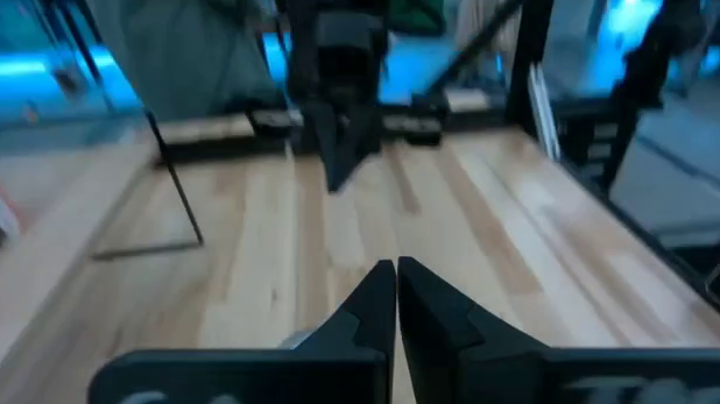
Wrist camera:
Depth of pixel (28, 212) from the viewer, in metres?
0.297 meters, roughly.
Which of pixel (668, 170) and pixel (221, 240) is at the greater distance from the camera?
Pixel (668, 170) lies farther out.
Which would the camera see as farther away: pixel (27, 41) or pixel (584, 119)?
That's pixel (27, 41).
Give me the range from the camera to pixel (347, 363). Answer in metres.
Its depth is about 0.035 meters.
